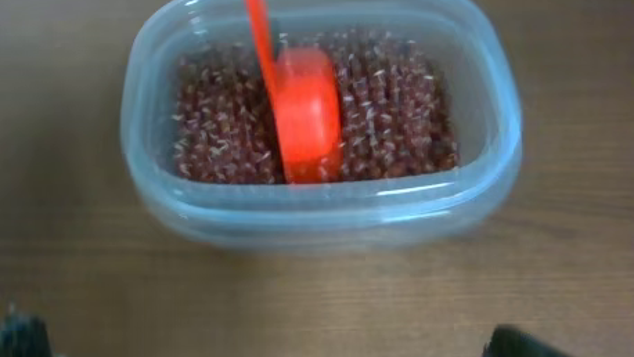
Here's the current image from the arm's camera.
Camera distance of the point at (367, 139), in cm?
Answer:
20.3 centimeters
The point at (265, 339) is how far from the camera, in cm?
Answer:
20.9 centimeters
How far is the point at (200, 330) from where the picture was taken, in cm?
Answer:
20.9 centimeters
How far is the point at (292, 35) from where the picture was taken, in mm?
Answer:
229 millimeters
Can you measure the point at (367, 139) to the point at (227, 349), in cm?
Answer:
11.6 centimeters
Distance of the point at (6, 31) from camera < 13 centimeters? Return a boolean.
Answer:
false
